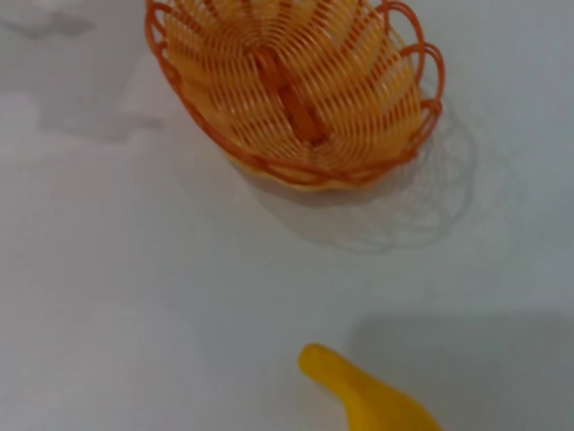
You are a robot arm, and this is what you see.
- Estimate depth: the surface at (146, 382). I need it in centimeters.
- about 23.0 cm
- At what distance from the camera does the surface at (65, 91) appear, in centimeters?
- about 31.6 cm
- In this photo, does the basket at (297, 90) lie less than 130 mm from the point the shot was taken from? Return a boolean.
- false
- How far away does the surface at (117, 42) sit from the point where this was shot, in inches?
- about 13.2 in
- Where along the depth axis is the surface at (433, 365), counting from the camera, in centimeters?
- about 22.9 cm
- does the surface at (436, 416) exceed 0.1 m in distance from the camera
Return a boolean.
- true
